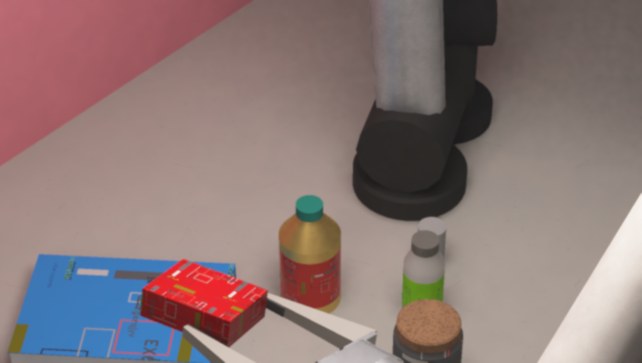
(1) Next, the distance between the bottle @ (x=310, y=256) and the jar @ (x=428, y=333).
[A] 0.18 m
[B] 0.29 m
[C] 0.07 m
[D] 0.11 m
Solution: A
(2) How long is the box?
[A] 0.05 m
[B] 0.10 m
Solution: B
